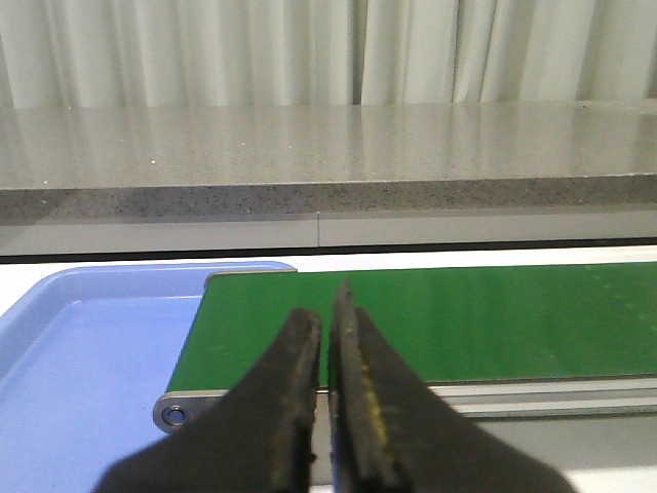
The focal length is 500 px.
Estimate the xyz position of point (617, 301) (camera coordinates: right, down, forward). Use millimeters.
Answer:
(219, 59, 385)

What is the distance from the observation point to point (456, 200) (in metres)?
0.610

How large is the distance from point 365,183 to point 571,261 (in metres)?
0.260

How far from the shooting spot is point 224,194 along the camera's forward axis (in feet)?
1.960

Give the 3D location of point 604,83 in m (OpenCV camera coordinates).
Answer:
(0.667, -0.339, 1.232)

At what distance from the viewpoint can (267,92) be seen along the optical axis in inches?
46.95

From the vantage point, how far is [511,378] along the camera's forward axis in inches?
12.06

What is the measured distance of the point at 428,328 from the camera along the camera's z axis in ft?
1.172

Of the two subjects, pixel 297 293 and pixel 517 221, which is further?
pixel 517 221

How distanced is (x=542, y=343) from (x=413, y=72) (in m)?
0.942

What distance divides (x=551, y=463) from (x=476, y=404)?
0.084 m

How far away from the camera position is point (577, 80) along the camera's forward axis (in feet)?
3.870

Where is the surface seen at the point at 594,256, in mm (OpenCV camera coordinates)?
(320, 39, 611)

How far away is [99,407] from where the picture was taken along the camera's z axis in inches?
15.12

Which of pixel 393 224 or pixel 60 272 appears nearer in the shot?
pixel 60 272

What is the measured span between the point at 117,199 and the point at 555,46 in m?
1.039

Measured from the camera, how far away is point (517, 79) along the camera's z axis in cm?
121.8

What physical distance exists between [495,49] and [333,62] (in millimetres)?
368

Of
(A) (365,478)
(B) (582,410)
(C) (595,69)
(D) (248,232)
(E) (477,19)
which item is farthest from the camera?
(C) (595,69)

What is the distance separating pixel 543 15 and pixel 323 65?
1.692ft

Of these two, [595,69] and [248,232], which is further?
[595,69]

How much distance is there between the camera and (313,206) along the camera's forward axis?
60.8 cm

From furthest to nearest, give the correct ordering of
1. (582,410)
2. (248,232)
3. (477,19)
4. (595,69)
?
(595,69) → (477,19) → (248,232) → (582,410)
